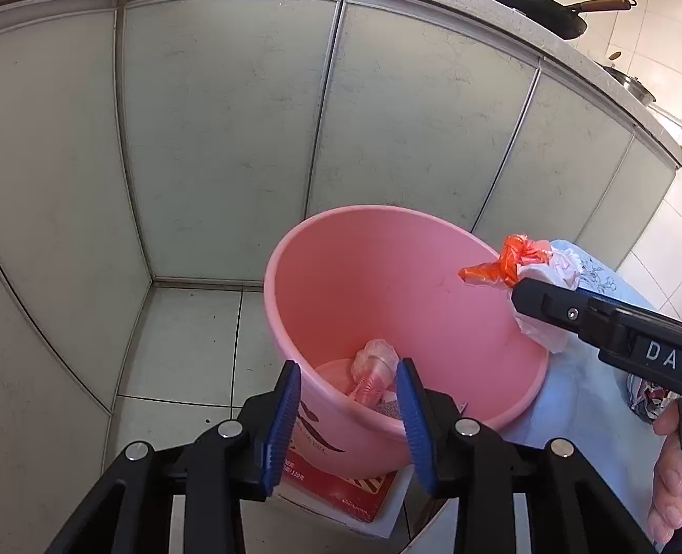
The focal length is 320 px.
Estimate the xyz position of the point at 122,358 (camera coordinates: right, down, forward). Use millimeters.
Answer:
(-468, 168, 554)

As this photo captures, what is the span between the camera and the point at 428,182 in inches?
24.75

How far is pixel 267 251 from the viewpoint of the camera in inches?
28.24

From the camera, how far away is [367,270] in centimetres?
33.8

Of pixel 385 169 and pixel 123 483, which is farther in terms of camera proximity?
pixel 385 169

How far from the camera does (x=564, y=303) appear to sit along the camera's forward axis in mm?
119

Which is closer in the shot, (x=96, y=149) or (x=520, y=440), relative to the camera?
(x=520, y=440)

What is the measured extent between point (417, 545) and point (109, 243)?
0.644 metres

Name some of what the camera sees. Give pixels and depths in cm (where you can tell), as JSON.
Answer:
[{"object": "clear plastic bottle", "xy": [373, 370]}, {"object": "pink bin", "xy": [384, 268], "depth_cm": 34.1}, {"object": "bag", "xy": [535, 263], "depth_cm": 15.1}]

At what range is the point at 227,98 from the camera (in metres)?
0.466

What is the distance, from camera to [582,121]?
1.699 ft

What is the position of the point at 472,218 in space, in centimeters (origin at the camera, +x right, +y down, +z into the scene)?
(30.9, -14.1, 70.5)

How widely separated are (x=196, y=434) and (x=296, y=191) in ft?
1.731

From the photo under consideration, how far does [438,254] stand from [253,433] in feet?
0.918

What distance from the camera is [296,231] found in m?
0.251

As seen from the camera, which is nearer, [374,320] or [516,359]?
[516,359]

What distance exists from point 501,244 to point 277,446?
830 mm

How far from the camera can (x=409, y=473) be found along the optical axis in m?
0.349
